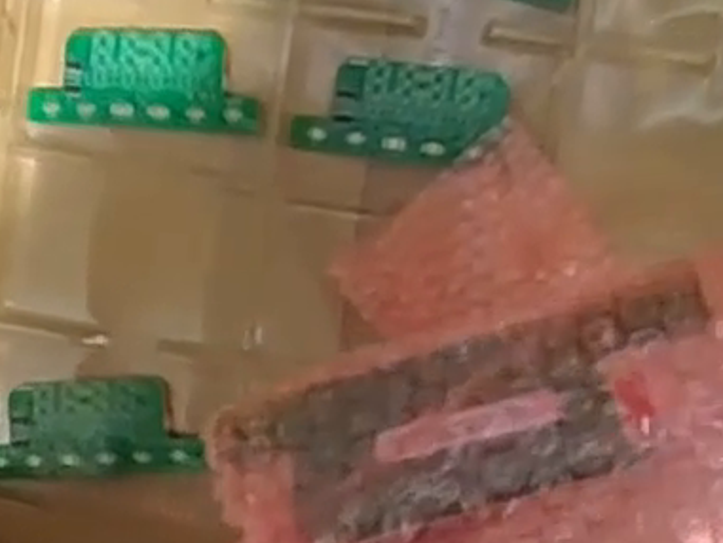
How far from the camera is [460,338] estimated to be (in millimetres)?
347

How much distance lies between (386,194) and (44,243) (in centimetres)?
29.8

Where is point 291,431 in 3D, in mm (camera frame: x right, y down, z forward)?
(-19, 43, 344)

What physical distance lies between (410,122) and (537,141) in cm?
7.0

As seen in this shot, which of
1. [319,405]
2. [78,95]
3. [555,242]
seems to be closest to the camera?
[319,405]

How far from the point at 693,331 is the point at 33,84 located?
1.723ft

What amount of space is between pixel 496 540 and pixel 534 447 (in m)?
0.025

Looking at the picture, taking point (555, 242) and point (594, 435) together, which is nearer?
point (594, 435)

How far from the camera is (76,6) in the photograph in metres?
0.728

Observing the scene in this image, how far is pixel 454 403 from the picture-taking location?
32.4cm

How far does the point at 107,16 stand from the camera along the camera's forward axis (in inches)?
28.56

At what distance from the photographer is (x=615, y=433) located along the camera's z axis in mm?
303

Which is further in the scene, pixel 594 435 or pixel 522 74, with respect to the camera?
pixel 522 74

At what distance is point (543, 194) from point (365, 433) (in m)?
0.349

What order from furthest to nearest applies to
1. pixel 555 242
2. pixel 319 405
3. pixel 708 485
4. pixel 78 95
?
pixel 78 95 > pixel 555 242 > pixel 319 405 > pixel 708 485

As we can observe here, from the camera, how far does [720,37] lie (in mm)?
685

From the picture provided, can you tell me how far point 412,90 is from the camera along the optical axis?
0.697 meters

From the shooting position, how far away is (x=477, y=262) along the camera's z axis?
619 millimetres

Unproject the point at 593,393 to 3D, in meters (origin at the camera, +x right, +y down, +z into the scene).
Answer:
(0.056, 0.030, 0.309)

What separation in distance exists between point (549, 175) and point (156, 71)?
22.6 cm

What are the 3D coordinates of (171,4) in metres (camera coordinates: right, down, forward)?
(-0.107, -0.150, 0.716)

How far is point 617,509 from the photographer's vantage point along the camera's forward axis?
1.001 ft

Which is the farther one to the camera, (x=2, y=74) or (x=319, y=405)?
(x=2, y=74)
